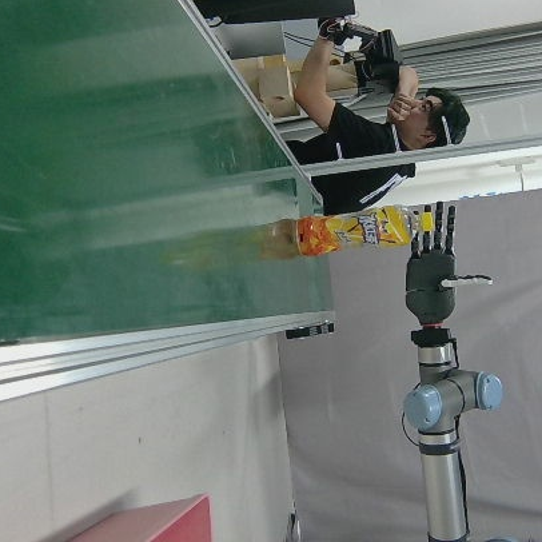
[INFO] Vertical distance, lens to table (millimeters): 129
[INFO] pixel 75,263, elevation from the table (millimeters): 0
